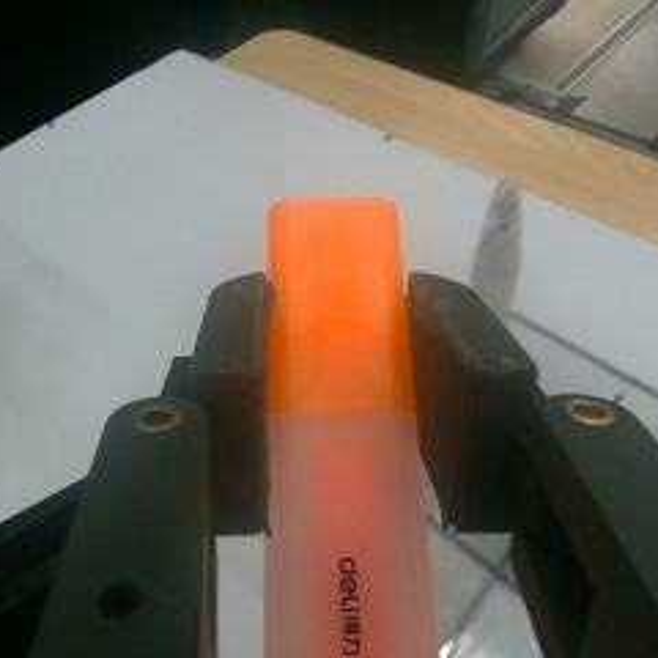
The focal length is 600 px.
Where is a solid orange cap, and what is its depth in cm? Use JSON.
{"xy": [338, 330], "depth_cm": 8.7}
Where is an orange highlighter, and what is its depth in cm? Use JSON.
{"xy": [346, 555], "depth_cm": 7.4}
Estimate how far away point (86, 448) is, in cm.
25.7
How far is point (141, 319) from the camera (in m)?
0.300
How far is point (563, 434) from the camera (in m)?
0.067
